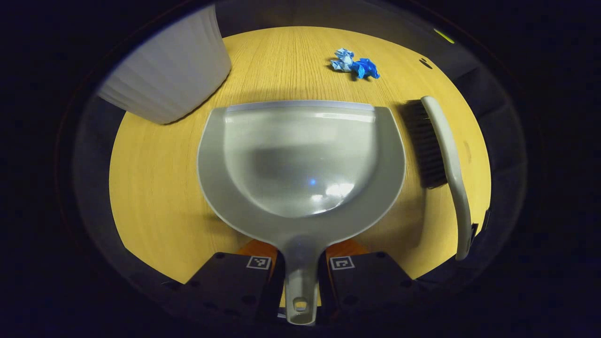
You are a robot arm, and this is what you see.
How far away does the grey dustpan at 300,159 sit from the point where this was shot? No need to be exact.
Around 15 cm.
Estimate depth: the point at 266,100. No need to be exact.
Around 17 cm.
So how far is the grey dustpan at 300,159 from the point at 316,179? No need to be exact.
Around 3 cm.
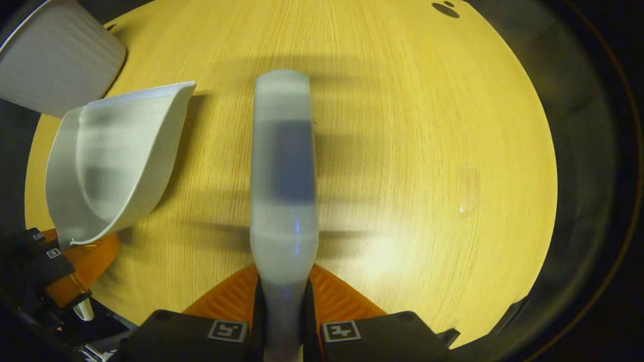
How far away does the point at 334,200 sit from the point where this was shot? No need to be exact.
Around 18 cm.
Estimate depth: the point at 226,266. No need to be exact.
Around 16 cm.
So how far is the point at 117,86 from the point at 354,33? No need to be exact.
Around 33 cm.
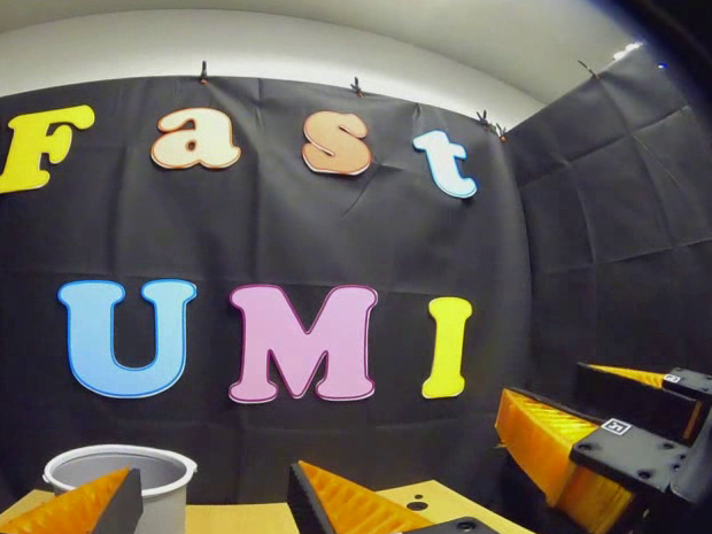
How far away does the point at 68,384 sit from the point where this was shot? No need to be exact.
Around 60 cm.
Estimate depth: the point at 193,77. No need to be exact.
Around 100 cm.
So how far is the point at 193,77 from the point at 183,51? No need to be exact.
Around 32 cm.
